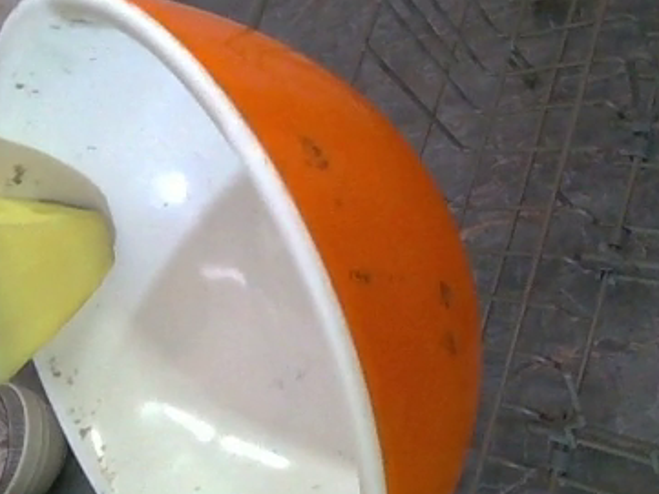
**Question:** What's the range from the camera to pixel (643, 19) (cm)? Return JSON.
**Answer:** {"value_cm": 47.2}

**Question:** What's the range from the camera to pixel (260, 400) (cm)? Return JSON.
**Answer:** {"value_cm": 16.6}

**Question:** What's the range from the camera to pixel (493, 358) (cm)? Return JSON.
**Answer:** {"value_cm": 44.9}

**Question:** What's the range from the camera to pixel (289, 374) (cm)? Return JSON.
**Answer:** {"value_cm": 16.1}

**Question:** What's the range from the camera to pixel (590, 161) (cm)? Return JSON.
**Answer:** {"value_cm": 45.8}

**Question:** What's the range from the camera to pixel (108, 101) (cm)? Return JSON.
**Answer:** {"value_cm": 14.0}

